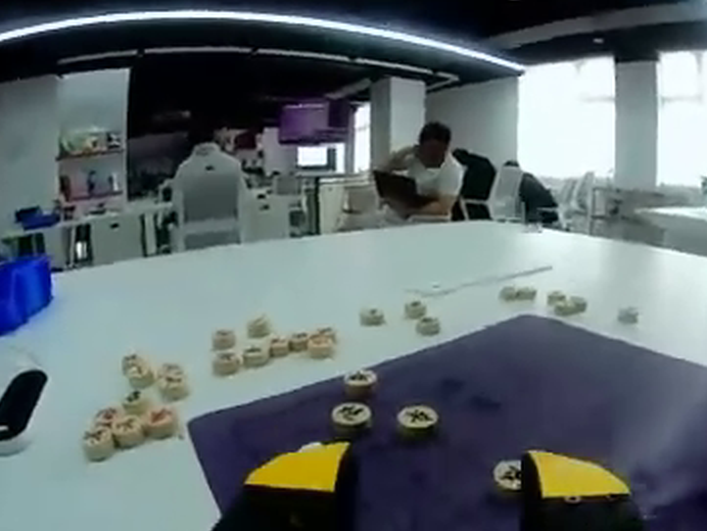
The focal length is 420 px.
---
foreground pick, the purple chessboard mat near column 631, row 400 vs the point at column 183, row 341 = the purple chessboard mat near column 631, row 400
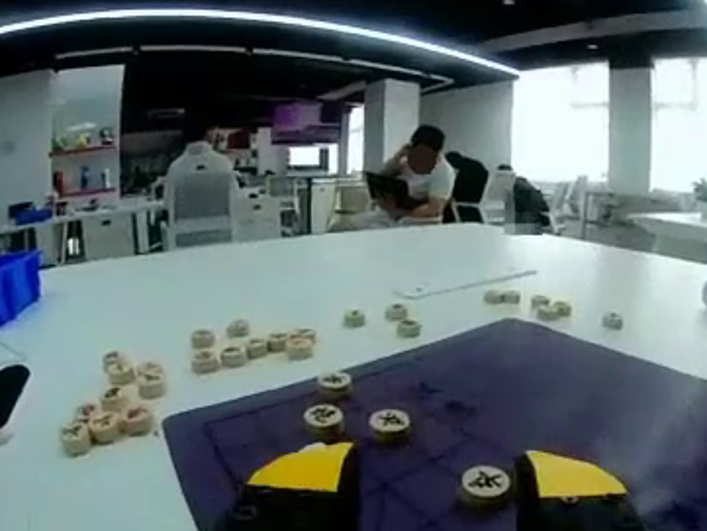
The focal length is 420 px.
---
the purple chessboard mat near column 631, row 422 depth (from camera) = 23.5 cm
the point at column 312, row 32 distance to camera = 442.8 cm
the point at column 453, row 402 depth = 29.8 cm
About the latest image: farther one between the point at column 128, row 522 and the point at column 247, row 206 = the point at column 247, row 206
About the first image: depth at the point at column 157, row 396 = 31.6 cm
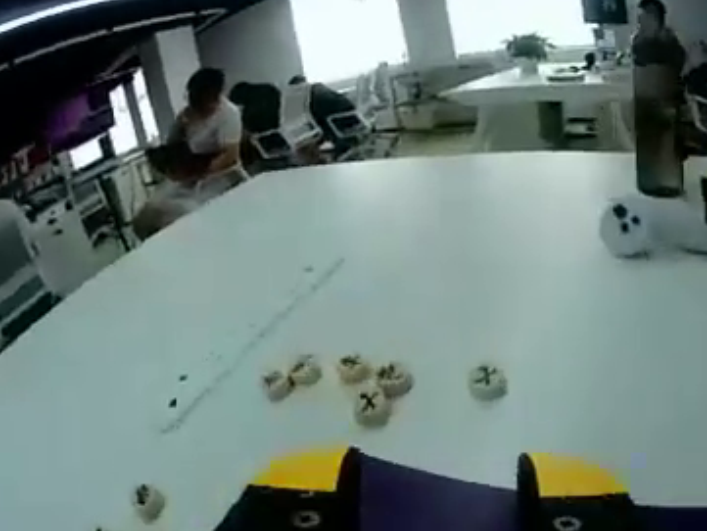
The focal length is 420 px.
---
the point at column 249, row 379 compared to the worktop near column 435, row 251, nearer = the point at column 249, row 379
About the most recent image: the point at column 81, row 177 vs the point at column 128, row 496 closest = the point at column 128, row 496
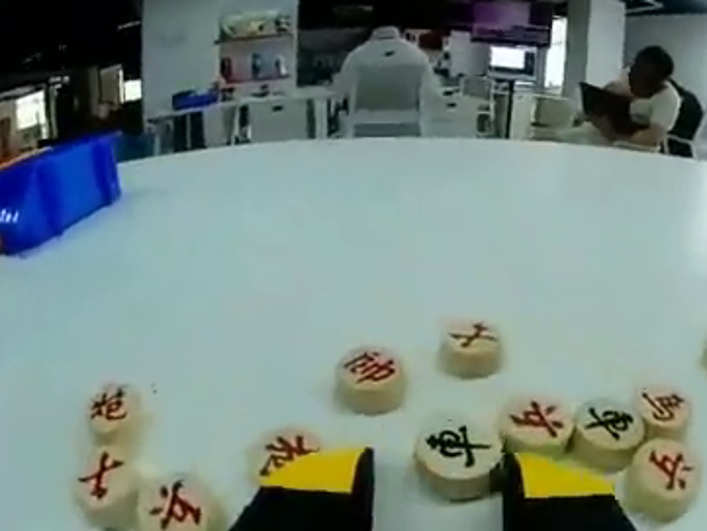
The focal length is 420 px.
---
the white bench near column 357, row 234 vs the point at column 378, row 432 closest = the point at column 378, row 432
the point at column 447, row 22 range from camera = 489.4 cm
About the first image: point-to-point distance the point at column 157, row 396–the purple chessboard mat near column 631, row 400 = 39.0 cm
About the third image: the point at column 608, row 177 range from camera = 54.2 cm
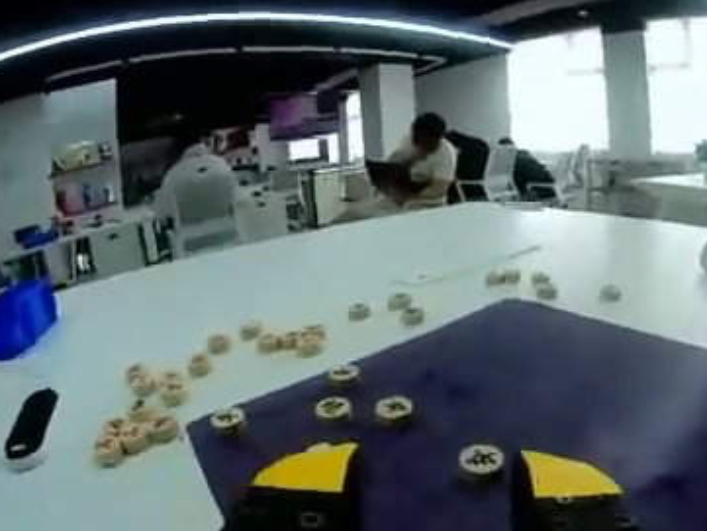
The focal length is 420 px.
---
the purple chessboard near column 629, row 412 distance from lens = 23.5 cm
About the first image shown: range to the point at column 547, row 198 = 394.0 cm
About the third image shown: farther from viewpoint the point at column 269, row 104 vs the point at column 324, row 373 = the point at column 269, row 104
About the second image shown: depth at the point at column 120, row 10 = 276.1 cm
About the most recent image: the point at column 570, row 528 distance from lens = 6.0 cm
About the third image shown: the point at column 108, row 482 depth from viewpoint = 27.1 cm
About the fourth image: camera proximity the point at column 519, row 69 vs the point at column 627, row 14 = the point at column 519, row 69
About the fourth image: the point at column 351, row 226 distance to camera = 31.5 cm
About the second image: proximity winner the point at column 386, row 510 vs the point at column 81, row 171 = the point at column 386, row 510
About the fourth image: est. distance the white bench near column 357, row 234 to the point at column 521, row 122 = 488.2 cm
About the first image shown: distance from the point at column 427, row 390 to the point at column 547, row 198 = 419.4 cm
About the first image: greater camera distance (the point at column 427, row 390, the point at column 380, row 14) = the point at column 380, row 14
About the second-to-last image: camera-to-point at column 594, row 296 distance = 20.6 cm
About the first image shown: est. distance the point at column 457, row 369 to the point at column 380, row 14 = 444.3 cm
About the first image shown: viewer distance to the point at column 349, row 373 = 32.9 cm
